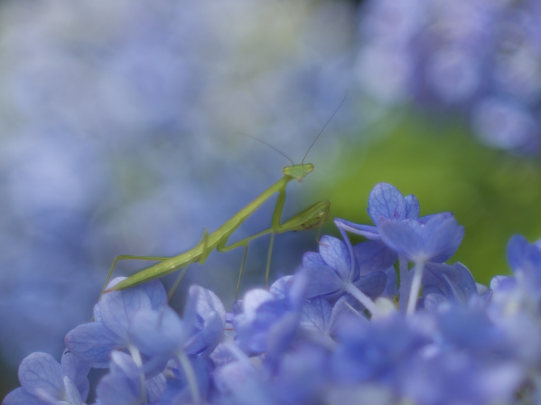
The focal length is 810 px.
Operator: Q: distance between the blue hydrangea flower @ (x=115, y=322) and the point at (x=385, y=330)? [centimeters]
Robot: Looks like 8.8 cm.
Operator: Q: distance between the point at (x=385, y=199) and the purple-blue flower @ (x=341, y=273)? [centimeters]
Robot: Looks like 2.7 cm.
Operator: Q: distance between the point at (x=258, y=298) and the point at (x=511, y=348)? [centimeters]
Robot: Looks like 6.7 cm.
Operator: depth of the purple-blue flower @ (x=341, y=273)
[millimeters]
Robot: Around 224 mm.
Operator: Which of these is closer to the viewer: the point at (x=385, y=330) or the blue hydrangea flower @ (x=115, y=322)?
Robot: The point at (x=385, y=330) is closer to the camera.
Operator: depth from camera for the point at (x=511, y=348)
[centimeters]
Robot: I'd estimate 16.3 cm.
